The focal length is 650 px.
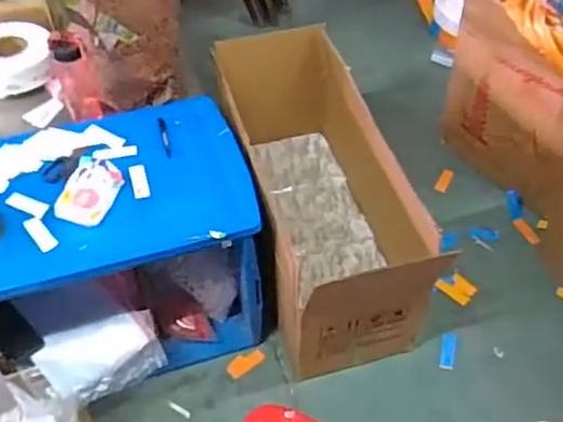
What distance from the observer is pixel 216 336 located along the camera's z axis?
158.4 centimetres

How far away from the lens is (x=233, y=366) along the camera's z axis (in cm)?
156.1

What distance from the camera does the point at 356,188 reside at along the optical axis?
6.106 feet

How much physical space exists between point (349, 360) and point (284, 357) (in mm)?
162

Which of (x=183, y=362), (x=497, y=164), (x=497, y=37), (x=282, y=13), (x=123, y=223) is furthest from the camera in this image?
(x=282, y=13)

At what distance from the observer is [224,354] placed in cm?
158.6

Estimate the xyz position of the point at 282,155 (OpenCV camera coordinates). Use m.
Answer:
(0.003, -0.166, 1.958)

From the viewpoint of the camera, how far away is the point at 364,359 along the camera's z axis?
5.074ft

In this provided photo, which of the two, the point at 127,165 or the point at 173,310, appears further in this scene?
the point at 173,310

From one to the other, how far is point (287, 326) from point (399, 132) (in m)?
0.94

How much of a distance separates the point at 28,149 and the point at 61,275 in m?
0.36

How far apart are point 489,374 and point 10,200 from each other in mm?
1134

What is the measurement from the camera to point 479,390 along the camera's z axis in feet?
4.86

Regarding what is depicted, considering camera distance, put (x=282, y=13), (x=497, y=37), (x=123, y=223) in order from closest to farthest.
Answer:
1. (x=123, y=223)
2. (x=497, y=37)
3. (x=282, y=13)

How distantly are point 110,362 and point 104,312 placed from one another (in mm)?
166

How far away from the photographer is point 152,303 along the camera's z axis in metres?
1.59

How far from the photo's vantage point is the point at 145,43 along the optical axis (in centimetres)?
146.4

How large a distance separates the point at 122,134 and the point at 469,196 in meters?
1.11

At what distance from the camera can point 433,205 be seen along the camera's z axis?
7.016ft

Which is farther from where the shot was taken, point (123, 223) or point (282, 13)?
point (282, 13)

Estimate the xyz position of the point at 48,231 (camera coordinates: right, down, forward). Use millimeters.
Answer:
(-459, 41, 1294)

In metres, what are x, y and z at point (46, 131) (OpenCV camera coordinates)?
(-0.523, -0.176, 1.463)

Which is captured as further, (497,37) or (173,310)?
(497,37)
